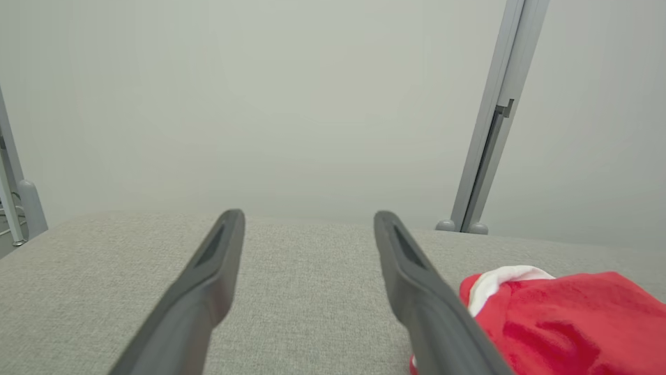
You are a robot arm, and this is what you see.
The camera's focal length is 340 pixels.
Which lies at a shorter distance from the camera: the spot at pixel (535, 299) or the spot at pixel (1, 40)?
spot at pixel (535, 299)
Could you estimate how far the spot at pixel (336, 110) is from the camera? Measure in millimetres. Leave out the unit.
677
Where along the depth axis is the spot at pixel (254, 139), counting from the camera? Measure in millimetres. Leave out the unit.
709
